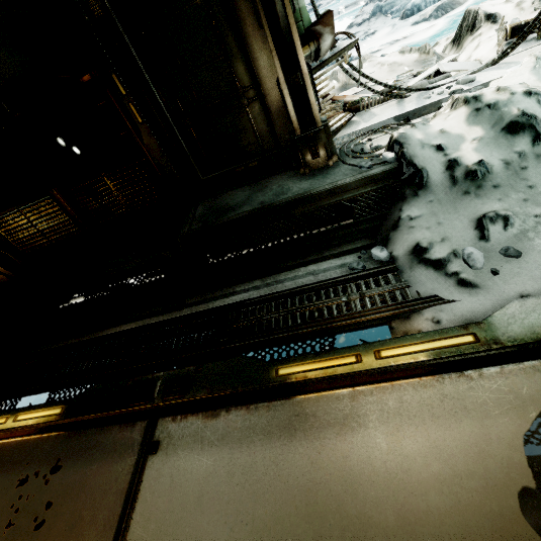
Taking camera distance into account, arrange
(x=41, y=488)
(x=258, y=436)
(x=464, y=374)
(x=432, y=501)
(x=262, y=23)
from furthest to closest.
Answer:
(x=262, y=23) > (x=41, y=488) > (x=258, y=436) > (x=464, y=374) > (x=432, y=501)

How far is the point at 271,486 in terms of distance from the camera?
2.00m

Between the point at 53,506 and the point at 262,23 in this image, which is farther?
the point at 262,23

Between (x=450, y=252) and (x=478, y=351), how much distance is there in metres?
0.84

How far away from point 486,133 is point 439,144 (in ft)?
1.25

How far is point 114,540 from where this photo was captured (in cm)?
207

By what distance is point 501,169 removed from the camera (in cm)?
283

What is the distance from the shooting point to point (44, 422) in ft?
9.85

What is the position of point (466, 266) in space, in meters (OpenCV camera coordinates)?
(1.49, -0.03, 2.56)

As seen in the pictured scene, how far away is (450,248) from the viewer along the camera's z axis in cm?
267

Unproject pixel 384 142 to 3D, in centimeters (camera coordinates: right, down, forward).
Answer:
(128, -146, 375)

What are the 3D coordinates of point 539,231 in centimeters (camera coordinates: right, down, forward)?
(200, -30, 253)

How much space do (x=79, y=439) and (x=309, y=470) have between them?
210cm

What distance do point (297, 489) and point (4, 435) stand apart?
10.2 ft

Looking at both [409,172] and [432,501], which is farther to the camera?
[409,172]

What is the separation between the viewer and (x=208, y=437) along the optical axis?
2.37 metres

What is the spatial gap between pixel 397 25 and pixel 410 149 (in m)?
12.3

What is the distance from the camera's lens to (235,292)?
347 centimetres

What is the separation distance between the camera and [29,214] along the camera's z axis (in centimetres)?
476

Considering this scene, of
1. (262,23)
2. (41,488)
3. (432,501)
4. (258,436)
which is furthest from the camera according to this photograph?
(262,23)

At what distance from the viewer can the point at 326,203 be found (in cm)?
347

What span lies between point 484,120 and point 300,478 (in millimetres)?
3350

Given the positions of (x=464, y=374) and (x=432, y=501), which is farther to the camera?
(x=464, y=374)
